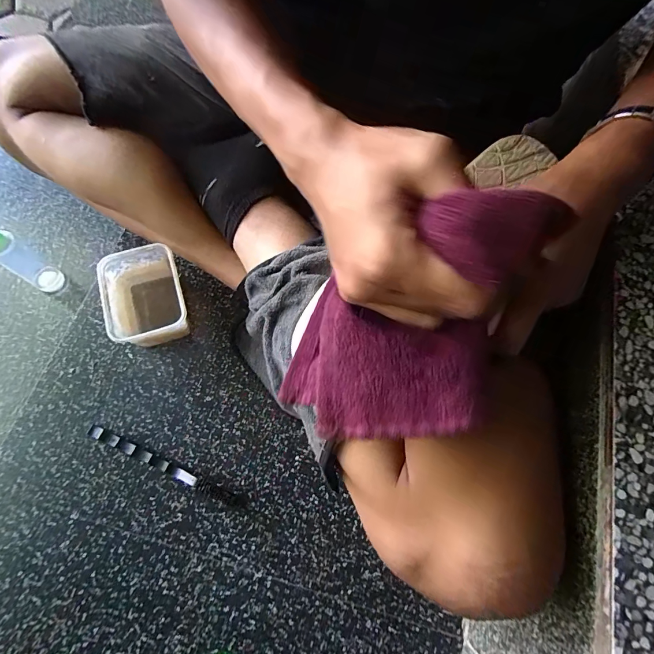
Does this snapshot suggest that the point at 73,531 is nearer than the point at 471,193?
No

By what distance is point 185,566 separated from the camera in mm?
355

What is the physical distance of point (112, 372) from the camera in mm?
417

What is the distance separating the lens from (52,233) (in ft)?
2.145

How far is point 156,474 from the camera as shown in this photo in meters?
0.381

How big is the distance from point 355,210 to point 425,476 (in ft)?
0.554

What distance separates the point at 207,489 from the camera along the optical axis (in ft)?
1.243

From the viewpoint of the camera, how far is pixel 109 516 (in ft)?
1.206

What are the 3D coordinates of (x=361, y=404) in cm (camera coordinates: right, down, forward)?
(1.9, 4.3, 20.3)

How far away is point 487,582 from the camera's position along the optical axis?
20.5cm

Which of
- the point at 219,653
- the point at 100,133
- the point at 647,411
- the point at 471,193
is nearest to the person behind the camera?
the point at 471,193

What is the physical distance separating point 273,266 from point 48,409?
0.305m

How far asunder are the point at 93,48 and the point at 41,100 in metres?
0.076

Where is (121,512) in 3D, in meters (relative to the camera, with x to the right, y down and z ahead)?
(-0.207, 0.187, 0.369)

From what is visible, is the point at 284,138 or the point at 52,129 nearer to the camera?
the point at 284,138

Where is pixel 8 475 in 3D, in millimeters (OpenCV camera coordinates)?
(-328, 153, 377)

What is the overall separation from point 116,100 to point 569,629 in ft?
1.881

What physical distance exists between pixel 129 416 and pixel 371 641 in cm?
32.9

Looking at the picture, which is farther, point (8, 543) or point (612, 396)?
point (8, 543)

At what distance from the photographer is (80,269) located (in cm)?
63.2

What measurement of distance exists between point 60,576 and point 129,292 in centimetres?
29.5

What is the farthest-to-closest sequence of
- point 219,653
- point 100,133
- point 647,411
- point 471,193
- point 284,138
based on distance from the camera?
1. point 100,133
2. point 219,653
3. point 647,411
4. point 284,138
5. point 471,193

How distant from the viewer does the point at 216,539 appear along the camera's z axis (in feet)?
1.194
